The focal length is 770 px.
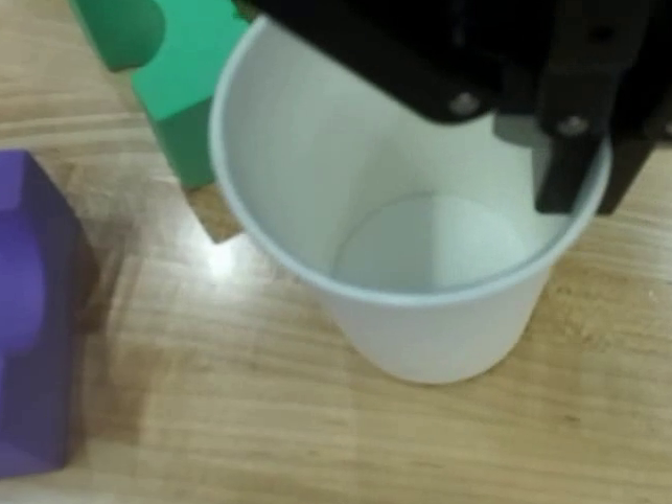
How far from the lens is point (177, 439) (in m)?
0.239

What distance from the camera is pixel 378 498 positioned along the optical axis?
0.738 ft

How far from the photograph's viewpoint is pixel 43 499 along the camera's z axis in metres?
0.236

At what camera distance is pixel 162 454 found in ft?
0.781

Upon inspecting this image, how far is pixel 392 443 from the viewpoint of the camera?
231mm

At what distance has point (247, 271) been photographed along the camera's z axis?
0.257m

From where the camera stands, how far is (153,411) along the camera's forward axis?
243 mm

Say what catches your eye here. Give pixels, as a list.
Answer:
- single white paper cup (436, 327)

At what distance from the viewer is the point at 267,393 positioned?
24.1 centimetres
